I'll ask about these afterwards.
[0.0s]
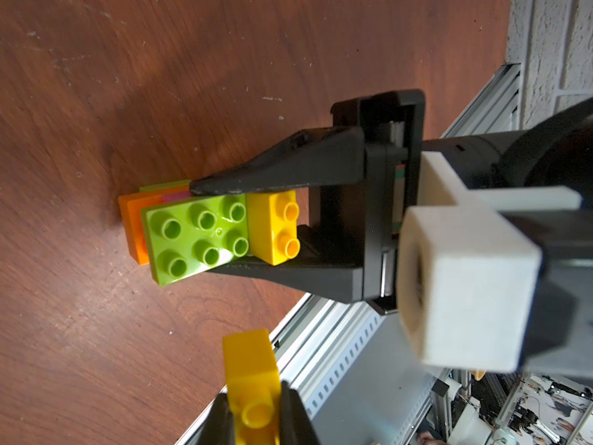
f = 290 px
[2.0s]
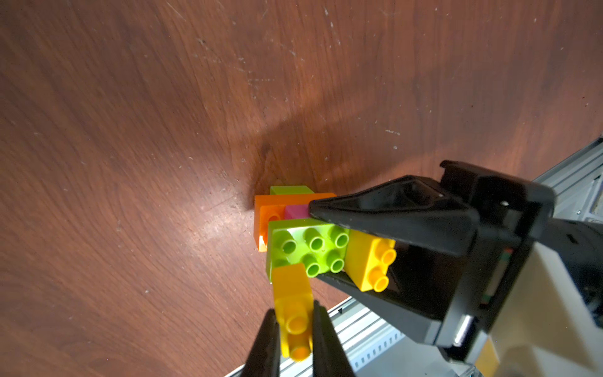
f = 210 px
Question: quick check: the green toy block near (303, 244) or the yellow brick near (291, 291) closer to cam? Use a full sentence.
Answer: Measured from the camera, the closer of the green toy block near (303, 244) and the yellow brick near (291, 291) is the yellow brick.

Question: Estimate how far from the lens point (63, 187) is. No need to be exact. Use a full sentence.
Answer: The distance between the lens and point (63, 187) is 129 mm.

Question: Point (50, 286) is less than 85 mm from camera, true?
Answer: No

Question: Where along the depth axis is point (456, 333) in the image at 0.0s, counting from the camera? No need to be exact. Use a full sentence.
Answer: Seen from the camera, point (456, 333) in the image at 0.0s lies at a depth of 83 mm.

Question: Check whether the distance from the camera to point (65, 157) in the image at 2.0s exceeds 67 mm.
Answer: Yes

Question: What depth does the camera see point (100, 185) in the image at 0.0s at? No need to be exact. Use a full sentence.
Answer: The estimated depth of point (100, 185) in the image at 0.0s from the camera is 153 mm.

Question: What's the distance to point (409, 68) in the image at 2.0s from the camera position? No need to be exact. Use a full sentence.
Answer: The distance between the lens and point (409, 68) in the image at 2.0s is 176 mm.

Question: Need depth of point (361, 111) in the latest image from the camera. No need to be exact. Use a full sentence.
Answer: The z-distance from the camera to point (361, 111) in the latest image is 176 mm.

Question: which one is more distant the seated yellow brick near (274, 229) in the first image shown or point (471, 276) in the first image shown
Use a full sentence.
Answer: Of the seated yellow brick near (274, 229) in the first image shown and point (471, 276) in the first image shown, the camera is farther from the seated yellow brick near (274, 229) in the first image shown.

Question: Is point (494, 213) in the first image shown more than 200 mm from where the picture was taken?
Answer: No

